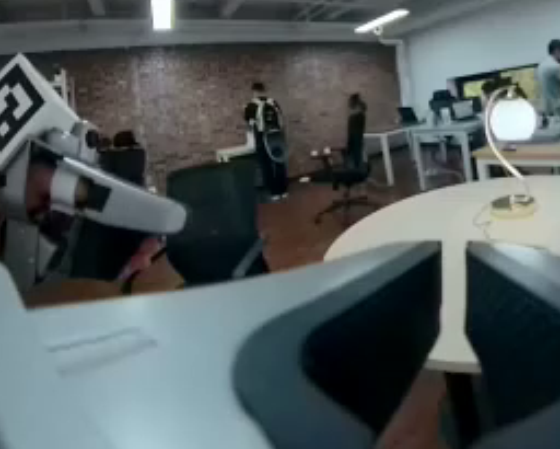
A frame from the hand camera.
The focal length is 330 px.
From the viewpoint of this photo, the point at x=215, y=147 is 5551 mm away.
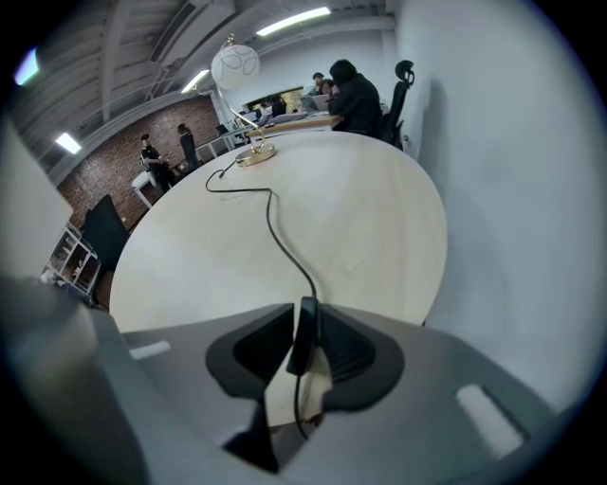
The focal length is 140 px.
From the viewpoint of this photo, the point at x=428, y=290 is 113 mm away.
